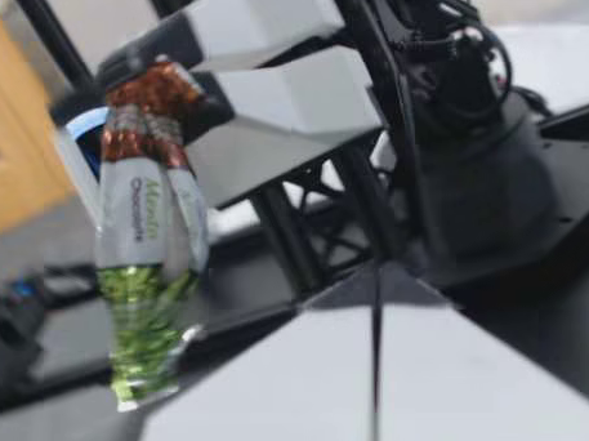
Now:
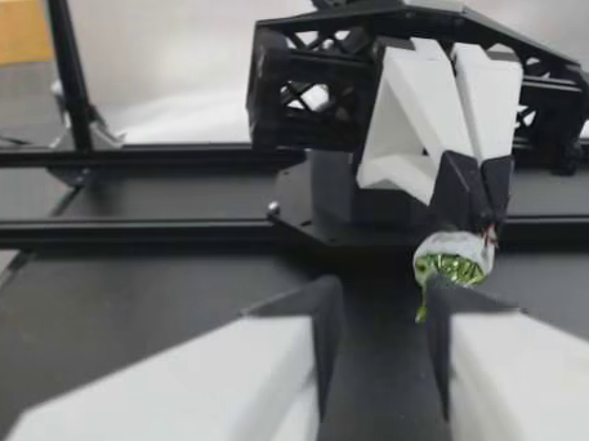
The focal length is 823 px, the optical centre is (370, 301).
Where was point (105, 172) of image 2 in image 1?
[212, 269]
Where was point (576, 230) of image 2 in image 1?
out of view
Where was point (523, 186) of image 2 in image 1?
out of view
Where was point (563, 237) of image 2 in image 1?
out of view
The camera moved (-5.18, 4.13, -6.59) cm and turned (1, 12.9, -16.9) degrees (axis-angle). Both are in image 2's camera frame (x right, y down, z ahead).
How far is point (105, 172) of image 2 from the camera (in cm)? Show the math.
Same point in image 1: (212, 269)
Lens distortion: small
Corrected for the turn = (212, 269) rotated by (-1, -12.9, 16.9) degrees = (26, 205)
Parallax in x = 26 - 105 = -79 px
Pixels from centre = 26 - 370 = -344 px
Depth = (focal length × move right - pixels from centre × move ahead) / parallax = (823 × (-5.18) - (-344) × (-6.59)) / (-79) = (-4263.14 - 2266.96) / (-79) = -6530.1 / (-79) = 82.7 cm
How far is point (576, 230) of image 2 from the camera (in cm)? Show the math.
Same point in image 1: out of view, so can't triangulate
Depth by eye ≈ 69.5 cm
